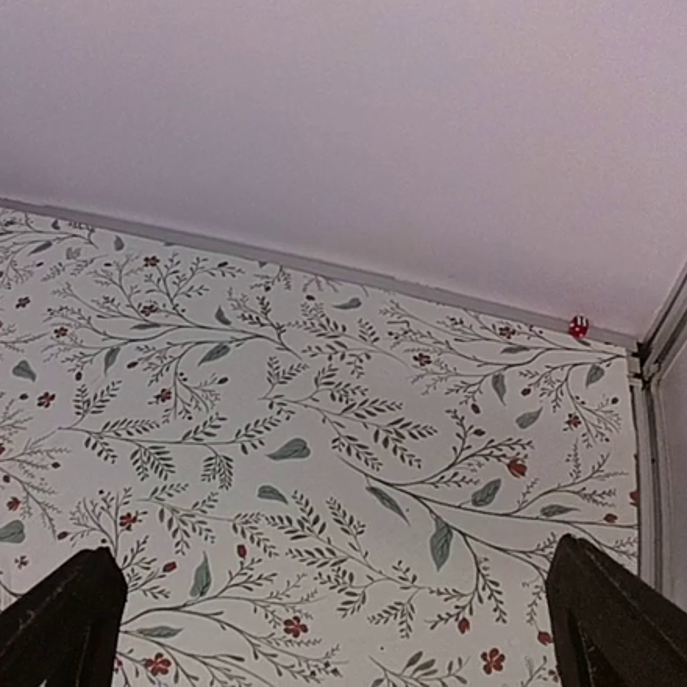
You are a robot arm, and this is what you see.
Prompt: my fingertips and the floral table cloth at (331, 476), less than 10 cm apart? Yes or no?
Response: No.

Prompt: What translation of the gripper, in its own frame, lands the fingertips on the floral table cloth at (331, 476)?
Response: 0.4 cm to the right, 18.1 cm down, 22.2 cm forward.

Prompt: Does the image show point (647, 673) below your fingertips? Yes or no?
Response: Yes.

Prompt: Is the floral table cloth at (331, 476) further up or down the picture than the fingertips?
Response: Up.

